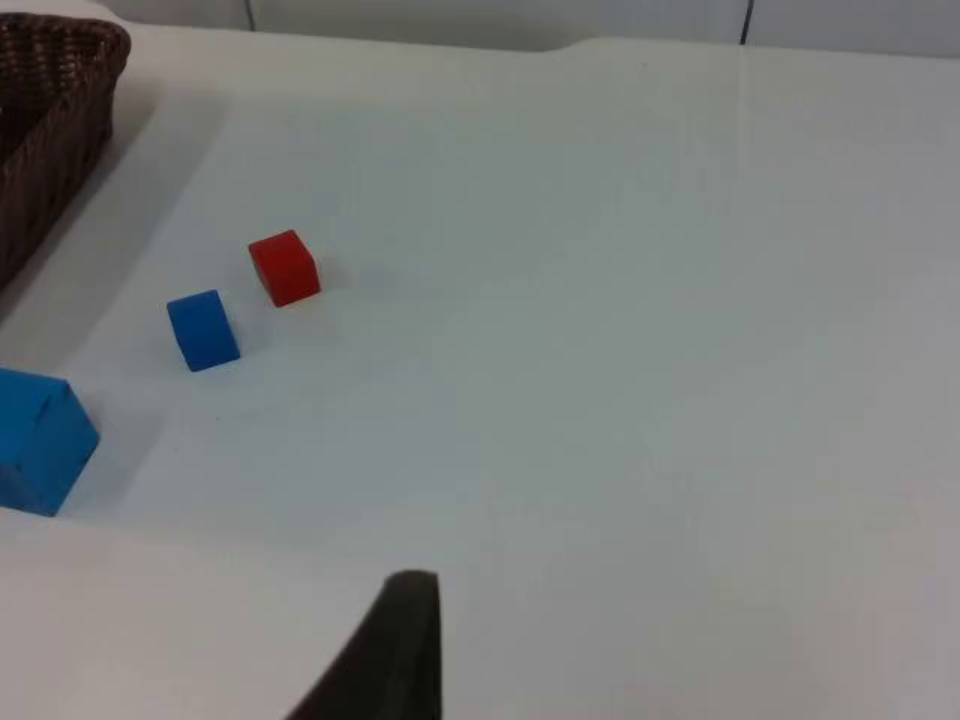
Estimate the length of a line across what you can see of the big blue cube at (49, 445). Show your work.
Physical span ≈ 6.7 cm
Endpoints: (49, 377), (49, 515)
Apparent span = 515 - 377 = 138 px
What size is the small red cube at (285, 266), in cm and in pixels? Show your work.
Physical span ≈ 4.1 cm
Endpoints: (272, 235), (300, 300)
Apparent span = sqrt((300 - 272)^2 + (300 - 235)^2) = 71 px
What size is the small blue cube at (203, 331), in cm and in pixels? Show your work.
Physical span ≈ 4.2 cm
Endpoints: (192, 294), (214, 367)
Apparent span = sqrt((214 - 192)^2 + (367 - 294)^2) = 76 px
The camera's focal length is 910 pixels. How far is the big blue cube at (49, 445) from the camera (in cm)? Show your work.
Distance = focal length * physical span / apparent span = 910 * 6.7 / 138 = 44.2 cm
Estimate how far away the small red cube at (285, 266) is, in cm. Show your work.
Distance = focal length * physical span / apparent span = 910 * 4.1 / 71 = 52.5 cm
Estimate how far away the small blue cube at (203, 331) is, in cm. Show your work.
Distance = focal length * physical span / apparent span = 910 * 4.2 / 76 = 50.3 cm
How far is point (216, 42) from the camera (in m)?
0.732
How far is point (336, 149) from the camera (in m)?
0.642
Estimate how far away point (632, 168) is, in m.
0.621
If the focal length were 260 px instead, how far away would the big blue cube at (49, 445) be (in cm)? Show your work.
Distance = focal length * physical span / apparent span = 260 * 6.7 / 138 = 12.6 cm
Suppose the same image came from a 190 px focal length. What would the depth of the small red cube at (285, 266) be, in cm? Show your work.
Distance = focal length * physical span / apparent span = 190 * 4.1 / 71 = 11.0 cm
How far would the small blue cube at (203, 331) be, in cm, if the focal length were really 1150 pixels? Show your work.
Distance = focal length * physical span / apparent span = 1150 * 4.2 / 76 = 63.6 cm
